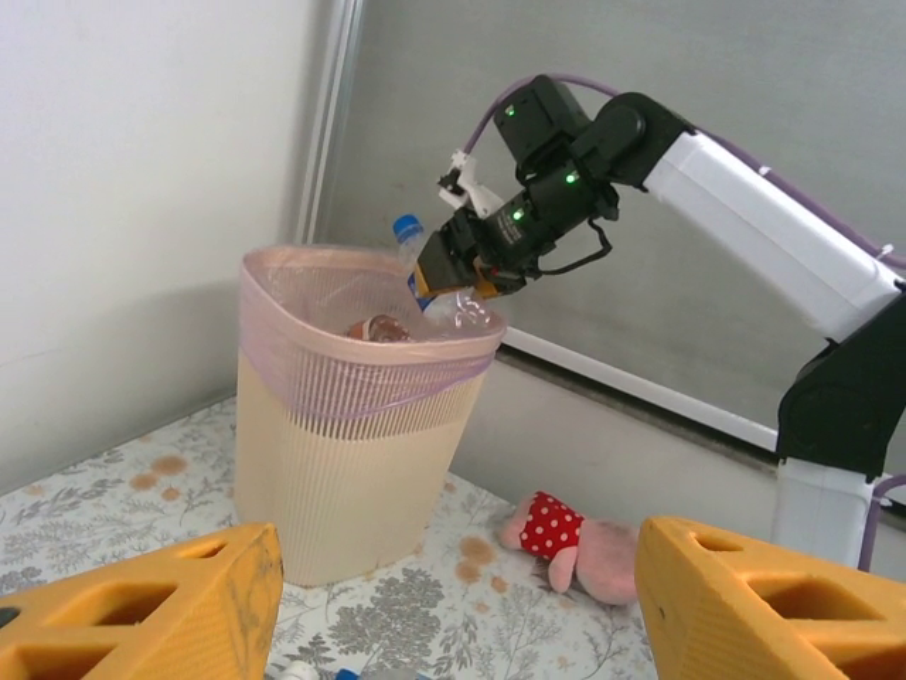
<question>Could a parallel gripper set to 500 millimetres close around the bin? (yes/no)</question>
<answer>yes</answer>
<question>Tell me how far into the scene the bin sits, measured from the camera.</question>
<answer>507 millimetres</answer>
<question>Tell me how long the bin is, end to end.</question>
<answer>374 millimetres</answer>
